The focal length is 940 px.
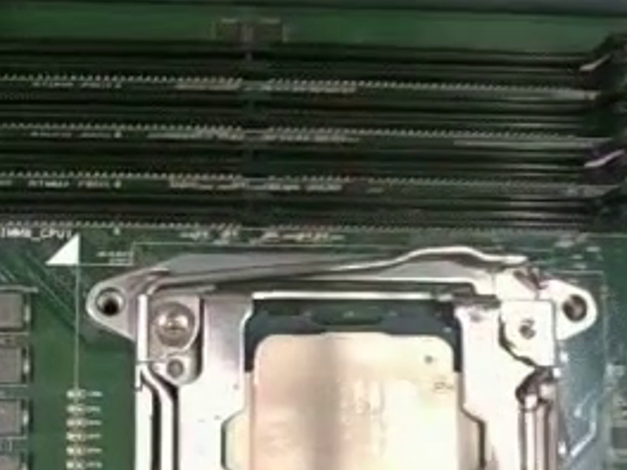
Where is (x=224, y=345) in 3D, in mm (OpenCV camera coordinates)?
(-17, 22, 183)

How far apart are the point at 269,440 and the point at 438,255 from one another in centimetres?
5.2

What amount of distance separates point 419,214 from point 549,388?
44 millimetres

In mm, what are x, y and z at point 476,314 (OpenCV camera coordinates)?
(32, 16, 193)

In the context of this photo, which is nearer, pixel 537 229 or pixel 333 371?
pixel 333 371

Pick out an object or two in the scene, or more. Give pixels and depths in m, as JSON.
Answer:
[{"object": "cpu", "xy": [347, 447], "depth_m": 0.181}]

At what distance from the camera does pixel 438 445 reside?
18.4 centimetres

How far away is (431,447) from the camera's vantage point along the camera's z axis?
0.184 m

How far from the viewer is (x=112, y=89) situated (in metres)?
0.195

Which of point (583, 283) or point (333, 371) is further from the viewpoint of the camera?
point (583, 283)

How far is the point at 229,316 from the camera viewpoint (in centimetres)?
18.4

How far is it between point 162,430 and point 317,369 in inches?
1.28

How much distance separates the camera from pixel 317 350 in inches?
7.26

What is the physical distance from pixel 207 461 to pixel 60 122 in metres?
0.075

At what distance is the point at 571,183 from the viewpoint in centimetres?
20.6

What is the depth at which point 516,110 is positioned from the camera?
0.207m

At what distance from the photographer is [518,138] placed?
8.14 inches
